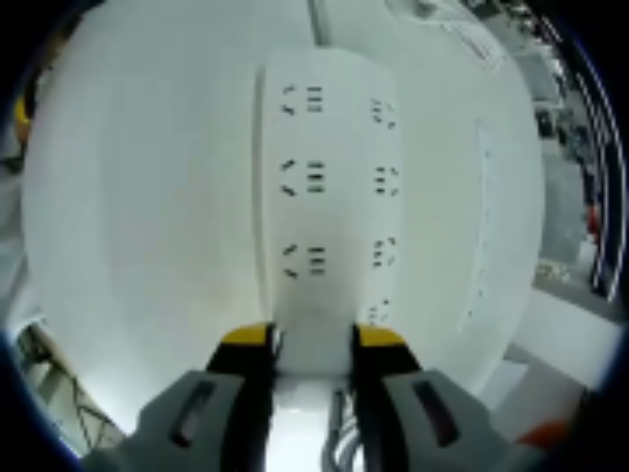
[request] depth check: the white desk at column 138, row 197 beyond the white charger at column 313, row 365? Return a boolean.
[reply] True
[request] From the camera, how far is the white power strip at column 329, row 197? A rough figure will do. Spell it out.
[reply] Ten centimetres.
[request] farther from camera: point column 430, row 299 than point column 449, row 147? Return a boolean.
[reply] True
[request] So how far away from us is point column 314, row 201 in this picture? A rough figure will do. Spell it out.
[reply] Ten centimetres.
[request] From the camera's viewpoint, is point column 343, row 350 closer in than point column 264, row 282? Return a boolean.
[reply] True
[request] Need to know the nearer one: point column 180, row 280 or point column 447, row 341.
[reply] Point column 180, row 280.
